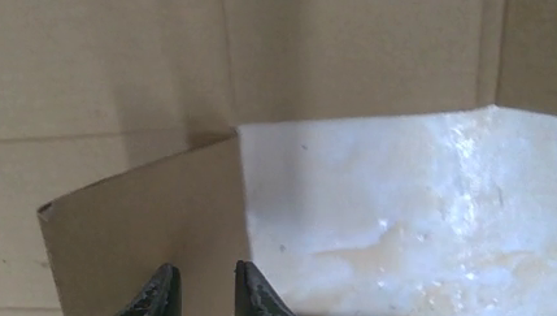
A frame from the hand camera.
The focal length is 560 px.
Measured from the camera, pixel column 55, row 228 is 13 cm away.
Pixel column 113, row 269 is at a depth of 14 cm.
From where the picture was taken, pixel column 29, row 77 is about 15 cm away.
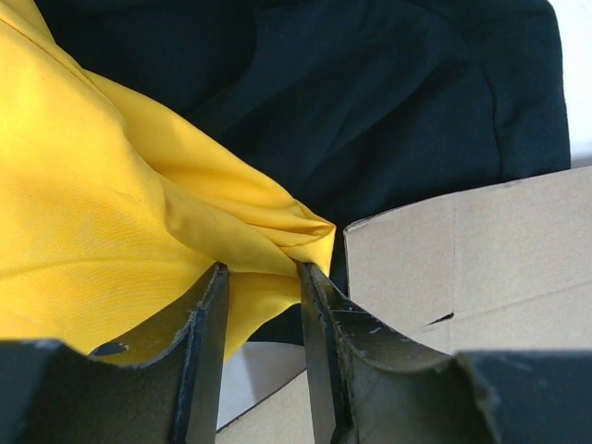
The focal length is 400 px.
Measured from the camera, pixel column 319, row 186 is 15 cm away.
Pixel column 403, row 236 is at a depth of 17 cm.
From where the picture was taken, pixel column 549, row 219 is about 20 cm away.
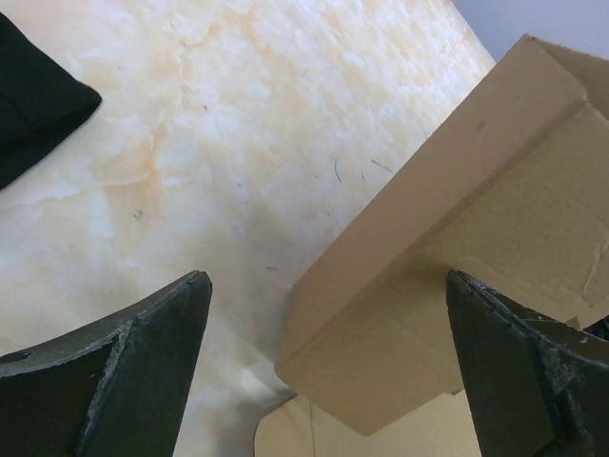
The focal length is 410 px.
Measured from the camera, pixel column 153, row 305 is 11 cm away.
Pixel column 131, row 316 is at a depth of 10 cm.
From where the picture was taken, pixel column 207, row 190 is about 25 cm away.
